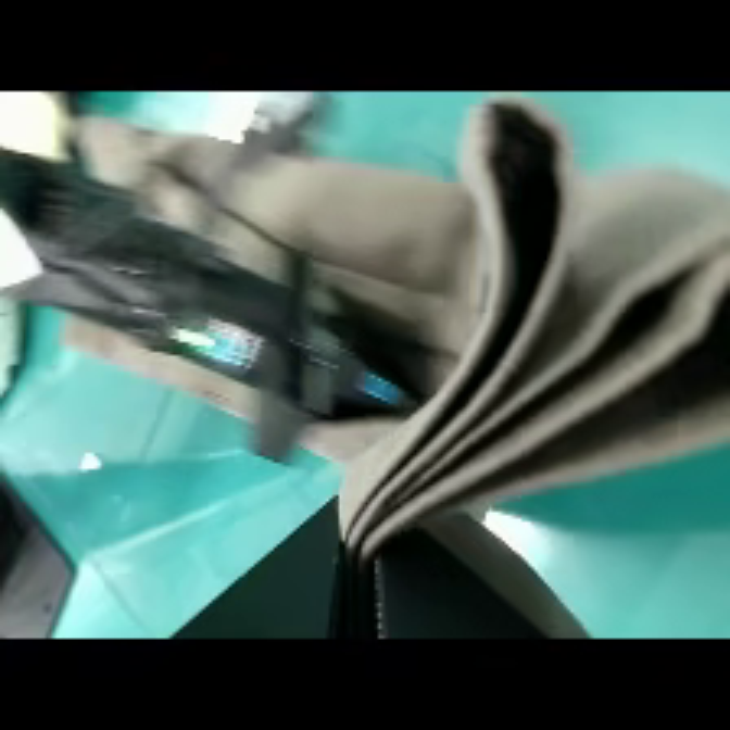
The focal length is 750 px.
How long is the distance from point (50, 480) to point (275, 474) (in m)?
0.282

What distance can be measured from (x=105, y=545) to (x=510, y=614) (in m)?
0.590

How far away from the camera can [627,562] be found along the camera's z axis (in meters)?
0.382

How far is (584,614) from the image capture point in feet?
1.292

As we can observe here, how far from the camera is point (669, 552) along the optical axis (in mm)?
369

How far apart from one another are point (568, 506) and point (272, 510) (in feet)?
0.701

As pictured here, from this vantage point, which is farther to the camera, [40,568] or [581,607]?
[40,568]

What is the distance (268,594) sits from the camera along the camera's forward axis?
0.384 feet

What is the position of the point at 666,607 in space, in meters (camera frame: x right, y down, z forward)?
(0.173, 0.100, 0.370)

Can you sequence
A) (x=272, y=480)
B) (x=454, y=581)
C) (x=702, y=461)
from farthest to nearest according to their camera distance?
(x=272, y=480) → (x=702, y=461) → (x=454, y=581)

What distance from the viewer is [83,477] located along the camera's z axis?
2.210ft

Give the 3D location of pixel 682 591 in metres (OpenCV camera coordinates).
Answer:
(0.178, 0.091, 0.366)

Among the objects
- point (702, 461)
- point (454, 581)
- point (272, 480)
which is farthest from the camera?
point (272, 480)

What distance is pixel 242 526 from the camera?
0.551 metres

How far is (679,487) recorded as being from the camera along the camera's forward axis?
0.368m

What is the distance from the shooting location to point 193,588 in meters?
0.584

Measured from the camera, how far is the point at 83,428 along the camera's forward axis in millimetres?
673

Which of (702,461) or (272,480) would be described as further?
(272,480)

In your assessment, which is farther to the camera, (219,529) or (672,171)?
(219,529)

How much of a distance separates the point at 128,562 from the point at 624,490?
1.360 feet

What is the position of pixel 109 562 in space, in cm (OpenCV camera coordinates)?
(-18.1, 13.7, 65.1)

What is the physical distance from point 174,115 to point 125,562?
371 millimetres

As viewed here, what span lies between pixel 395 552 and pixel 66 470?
1.972 ft
